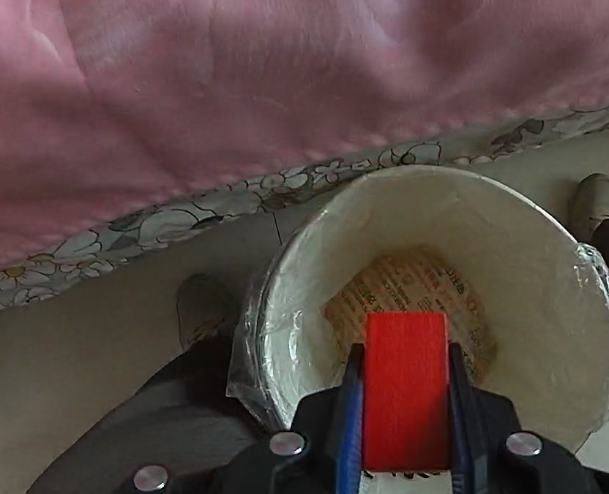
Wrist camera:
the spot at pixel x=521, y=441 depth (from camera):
7.1 cm
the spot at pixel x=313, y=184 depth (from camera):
29.9 cm
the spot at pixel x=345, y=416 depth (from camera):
8.9 cm
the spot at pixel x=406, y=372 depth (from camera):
10.1 cm
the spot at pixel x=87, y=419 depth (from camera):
59.6 cm
